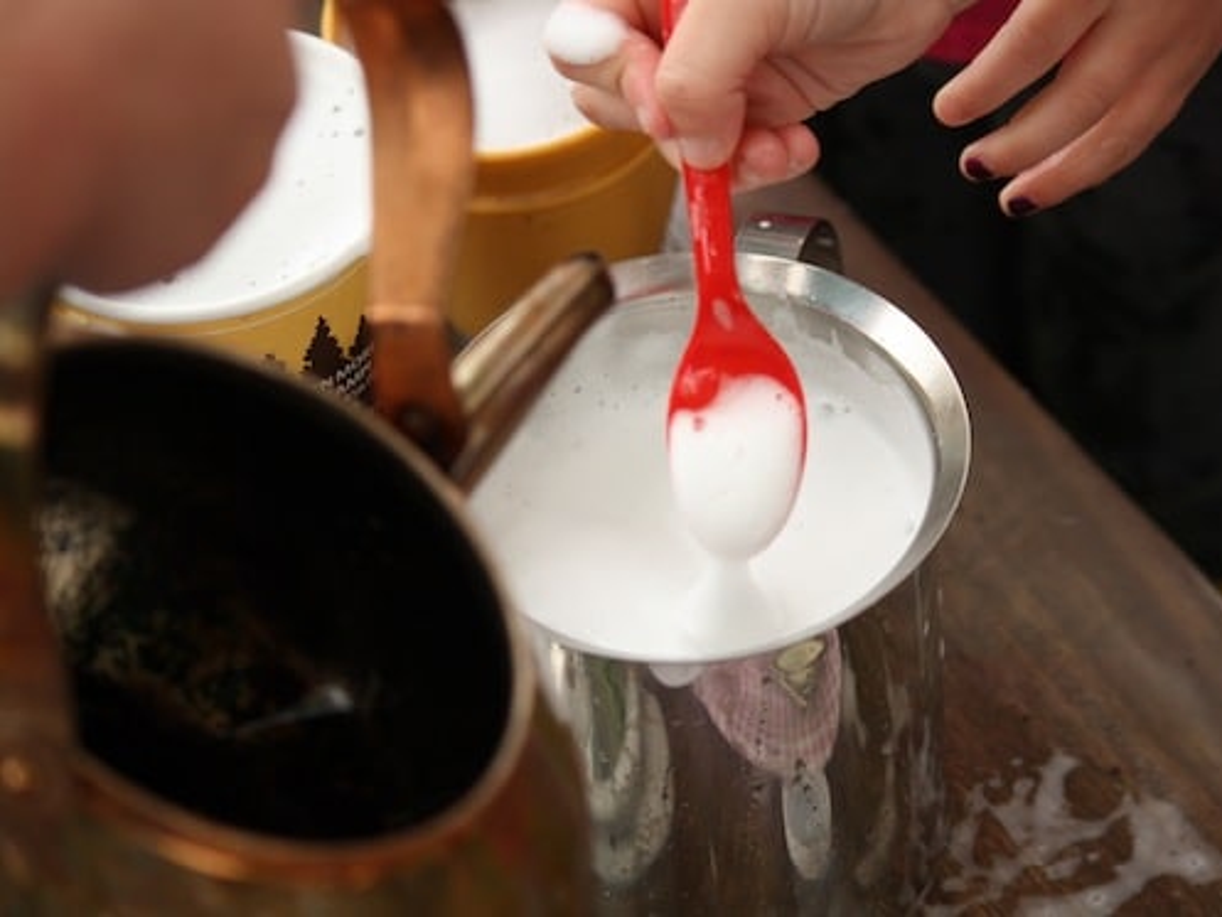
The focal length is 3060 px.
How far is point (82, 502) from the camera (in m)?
0.490
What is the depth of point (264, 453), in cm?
48.2
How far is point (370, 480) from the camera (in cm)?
47.0
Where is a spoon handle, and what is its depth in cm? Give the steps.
Location: (711, 232)
Edges: (704, 170), (719, 301)
Size in the image = √((719 - 704)² + (301 - 170)²) = 132 px
Real size ≈ 2.7 cm
Distance from the camera = focal length · real size / size in the image = 3060 · 2.7 / 132 = 62.6 cm
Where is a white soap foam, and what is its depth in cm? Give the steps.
Location: (638, 534)
Edges: (475, 519), (933, 475)
Size in the image = √((933 - 475)² + (519 - 475)²) = 460 px
Real size ≈ 9.7 cm
Distance from the camera = focal length · real size / size in the image = 3060 · 9.7 / 460 = 64.5 cm
